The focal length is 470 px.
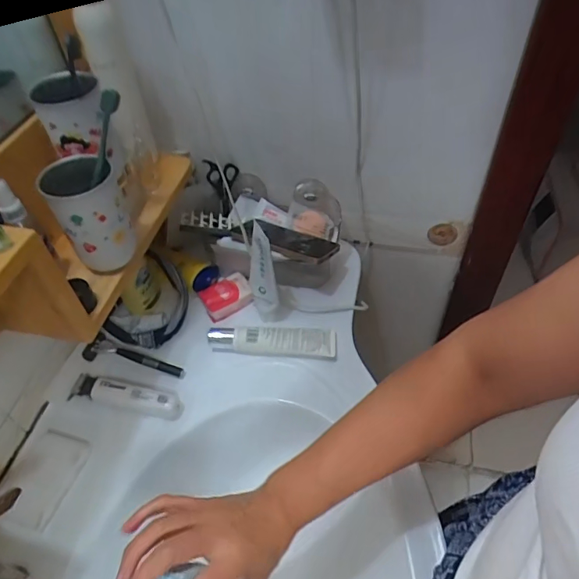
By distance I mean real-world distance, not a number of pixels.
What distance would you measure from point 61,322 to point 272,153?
0.584 m

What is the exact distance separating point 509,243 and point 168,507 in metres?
0.640

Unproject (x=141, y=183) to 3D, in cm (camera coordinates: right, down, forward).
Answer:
(-20.5, -14.7, 65.2)

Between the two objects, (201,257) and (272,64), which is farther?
(201,257)

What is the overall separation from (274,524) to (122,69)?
56.4 cm

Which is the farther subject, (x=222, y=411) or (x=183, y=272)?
(x=183, y=272)

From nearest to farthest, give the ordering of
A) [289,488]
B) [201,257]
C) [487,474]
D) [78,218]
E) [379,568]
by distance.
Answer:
1. [289,488]
2. [78,218]
3. [379,568]
4. [487,474]
5. [201,257]

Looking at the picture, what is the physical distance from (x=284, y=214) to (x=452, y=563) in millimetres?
535

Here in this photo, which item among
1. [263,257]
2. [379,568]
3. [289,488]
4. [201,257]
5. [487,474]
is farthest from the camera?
[201,257]

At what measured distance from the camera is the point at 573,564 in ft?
0.725

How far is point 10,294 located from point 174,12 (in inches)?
17.54

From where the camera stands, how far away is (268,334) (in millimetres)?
670

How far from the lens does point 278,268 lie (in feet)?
2.413

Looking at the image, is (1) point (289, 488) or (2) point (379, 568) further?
(2) point (379, 568)

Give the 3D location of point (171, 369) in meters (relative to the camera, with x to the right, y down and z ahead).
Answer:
(-0.167, 0.113, 0.663)

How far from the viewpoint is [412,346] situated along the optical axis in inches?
37.36

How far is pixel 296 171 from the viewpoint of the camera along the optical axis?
3.192ft

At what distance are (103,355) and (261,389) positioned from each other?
22.5cm

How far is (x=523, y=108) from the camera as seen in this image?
0.582 m

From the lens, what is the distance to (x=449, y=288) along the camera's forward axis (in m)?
0.858

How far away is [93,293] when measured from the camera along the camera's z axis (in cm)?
52.5

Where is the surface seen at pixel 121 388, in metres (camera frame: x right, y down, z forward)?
(-0.221, 0.131, 0.618)

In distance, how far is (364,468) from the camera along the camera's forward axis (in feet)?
1.345
